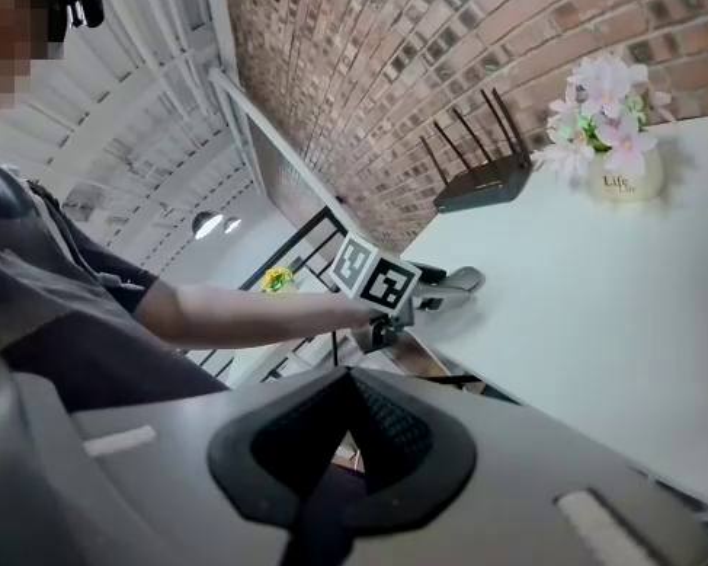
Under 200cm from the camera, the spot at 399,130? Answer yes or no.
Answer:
yes
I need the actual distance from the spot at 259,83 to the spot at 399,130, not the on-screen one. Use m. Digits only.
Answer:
1.315
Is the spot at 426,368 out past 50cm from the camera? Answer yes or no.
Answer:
yes
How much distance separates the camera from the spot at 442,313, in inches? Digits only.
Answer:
13.6
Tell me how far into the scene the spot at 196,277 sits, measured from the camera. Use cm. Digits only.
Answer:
395.8
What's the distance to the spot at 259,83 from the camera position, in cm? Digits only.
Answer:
118.0
